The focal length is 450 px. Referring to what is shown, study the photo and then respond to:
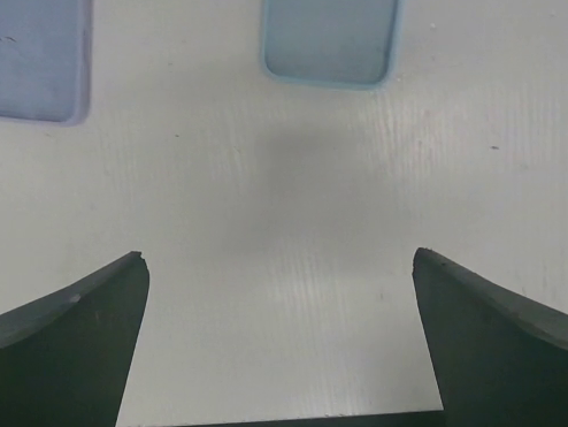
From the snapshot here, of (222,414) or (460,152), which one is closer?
(460,152)

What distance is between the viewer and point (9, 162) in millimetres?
310

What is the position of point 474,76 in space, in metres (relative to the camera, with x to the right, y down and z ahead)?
(0.117, -0.085, 0.273)

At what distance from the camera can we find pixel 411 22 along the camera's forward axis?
0.268m

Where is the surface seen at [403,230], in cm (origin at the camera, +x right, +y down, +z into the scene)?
(8.0, 1.1, 30.1)

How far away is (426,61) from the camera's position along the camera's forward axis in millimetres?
272

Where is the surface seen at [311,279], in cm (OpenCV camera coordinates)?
(1.9, 4.5, 31.6)

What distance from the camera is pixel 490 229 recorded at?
292 mm

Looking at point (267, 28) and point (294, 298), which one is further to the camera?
point (294, 298)

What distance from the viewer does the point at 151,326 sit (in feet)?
1.067

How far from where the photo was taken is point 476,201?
0.951 feet

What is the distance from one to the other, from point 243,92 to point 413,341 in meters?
0.209

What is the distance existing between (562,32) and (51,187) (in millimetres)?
347

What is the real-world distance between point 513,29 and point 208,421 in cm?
34.1

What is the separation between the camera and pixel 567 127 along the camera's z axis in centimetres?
27.6

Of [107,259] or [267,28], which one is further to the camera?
[107,259]

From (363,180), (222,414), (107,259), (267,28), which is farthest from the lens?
(222,414)

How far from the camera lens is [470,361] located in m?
0.104

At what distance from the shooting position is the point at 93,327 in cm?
10.8

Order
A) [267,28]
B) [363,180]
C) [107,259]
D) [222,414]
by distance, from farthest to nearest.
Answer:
[222,414] → [107,259] → [363,180] → [267,28]

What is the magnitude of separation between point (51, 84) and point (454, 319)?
0.965 ft

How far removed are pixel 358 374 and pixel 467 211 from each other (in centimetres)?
14.1

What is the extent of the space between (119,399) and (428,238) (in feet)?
0.745
